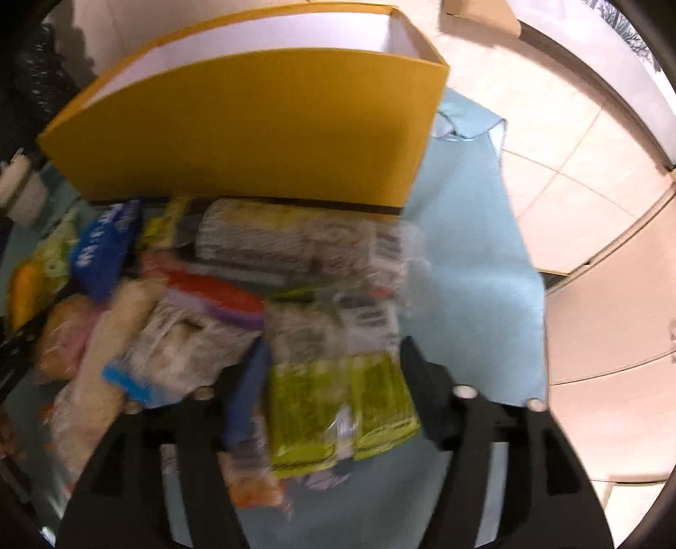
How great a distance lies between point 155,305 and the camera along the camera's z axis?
11.5 centimetres

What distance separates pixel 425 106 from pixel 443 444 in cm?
12.6

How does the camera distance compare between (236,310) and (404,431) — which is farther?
(236,310)

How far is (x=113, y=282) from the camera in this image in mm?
119

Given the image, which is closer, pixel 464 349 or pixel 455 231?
pixel 464 349

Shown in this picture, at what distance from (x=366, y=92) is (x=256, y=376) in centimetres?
12.1

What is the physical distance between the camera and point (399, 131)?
0.345 ft

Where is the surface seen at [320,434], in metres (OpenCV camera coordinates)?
(-0.006, 0.059, 0.084)

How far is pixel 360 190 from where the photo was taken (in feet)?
0.500

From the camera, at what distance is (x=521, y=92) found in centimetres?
23.4

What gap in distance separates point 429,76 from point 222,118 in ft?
0.321

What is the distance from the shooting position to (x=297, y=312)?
0.114 metres

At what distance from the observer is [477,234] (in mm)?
176

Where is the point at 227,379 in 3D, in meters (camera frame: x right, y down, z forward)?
(-0.036, 0.035, 0.078)

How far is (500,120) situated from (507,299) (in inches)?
9.12

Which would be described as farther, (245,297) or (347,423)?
(245,297)

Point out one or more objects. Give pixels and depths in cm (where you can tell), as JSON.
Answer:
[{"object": "lime-green packet", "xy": [342, 410], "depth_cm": 9.0}, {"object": "blue packet", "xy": [106, 249]}, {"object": "light blue cloth", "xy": [465, 275], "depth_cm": 16.1}, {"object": "open yellow box", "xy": [254, 135], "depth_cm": 11.6}]

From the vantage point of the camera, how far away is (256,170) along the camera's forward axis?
0.142 meters
